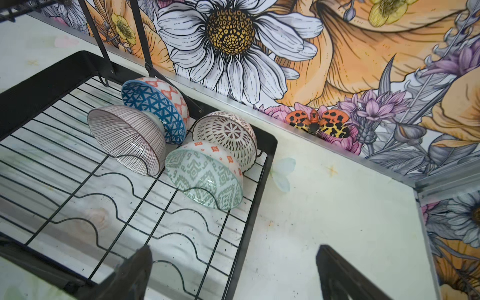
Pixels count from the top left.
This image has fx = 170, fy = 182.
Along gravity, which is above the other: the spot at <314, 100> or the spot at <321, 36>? The spot at <321, 36>
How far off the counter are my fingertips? 18.7 centimetres
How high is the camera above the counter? 29.3 centimetres
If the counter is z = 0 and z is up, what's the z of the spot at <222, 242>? 1.6 centimetres
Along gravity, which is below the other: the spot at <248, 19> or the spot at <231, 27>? The spot at <231, 27>
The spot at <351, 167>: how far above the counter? 0.0 centimetres
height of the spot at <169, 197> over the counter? 1.6 centimetres
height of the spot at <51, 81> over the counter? 5.1 centimetres
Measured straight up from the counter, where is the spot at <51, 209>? 0.0 centimetres
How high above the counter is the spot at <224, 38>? 11.3 centimetres
